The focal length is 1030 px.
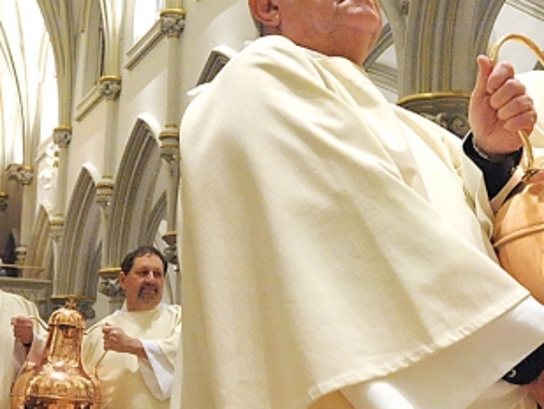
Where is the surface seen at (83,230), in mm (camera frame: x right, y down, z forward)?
(-3040, 415, 16839)

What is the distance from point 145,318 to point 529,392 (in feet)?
12.1

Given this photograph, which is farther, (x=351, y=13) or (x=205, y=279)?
(x=351, y=13)

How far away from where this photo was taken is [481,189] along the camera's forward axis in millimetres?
1741

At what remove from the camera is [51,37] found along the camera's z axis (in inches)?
692

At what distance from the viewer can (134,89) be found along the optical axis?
46.9ft

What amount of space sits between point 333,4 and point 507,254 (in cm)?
62

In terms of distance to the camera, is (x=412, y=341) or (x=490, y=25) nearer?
(x=412, y=341)

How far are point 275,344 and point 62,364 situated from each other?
2688 mm

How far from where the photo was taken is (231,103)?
5.32ft

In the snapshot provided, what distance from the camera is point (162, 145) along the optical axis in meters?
11.9

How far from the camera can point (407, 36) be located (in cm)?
760

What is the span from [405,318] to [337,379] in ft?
0.41

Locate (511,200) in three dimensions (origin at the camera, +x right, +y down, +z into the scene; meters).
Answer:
(0.35, -0.01, 1.50)

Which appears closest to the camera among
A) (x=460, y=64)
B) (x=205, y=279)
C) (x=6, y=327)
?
(x=205, y=279)

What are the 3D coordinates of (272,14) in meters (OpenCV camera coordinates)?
(0.00, -0.36, 1.97)

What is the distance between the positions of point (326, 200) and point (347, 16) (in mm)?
510

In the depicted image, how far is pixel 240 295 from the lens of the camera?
150 cm

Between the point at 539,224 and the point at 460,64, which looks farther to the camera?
the point at 460,64

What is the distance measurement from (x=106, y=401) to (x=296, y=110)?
10.7 feet

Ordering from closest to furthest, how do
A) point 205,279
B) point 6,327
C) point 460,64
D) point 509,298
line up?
1. point 509,298
2. point 205,279
3. point 6,327
4. point 460,64

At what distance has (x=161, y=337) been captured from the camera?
4859 mm

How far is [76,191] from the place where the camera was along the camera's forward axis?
54.5 feet
